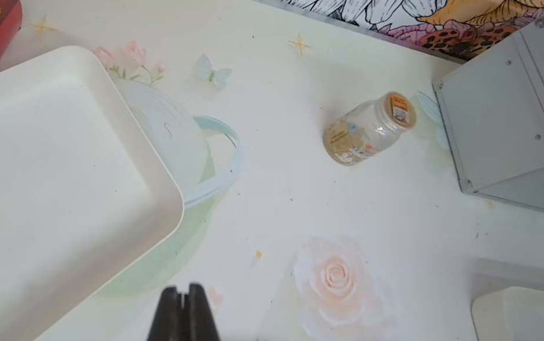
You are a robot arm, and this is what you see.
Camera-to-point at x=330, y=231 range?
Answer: The depth is 46.5 centimetres.
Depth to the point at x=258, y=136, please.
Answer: Around 45.7 centimetres.
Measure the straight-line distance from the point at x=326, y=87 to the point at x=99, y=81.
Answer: Best guess: 30.0 centimetres.
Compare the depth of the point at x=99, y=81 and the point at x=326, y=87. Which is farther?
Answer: The point at x=326, y=87, I'd say.
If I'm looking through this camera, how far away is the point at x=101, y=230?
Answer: Roughly 33.5 centimetres.
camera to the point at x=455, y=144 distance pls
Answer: Maybe 59.9 centimetres.
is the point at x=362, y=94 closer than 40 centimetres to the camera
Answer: nope
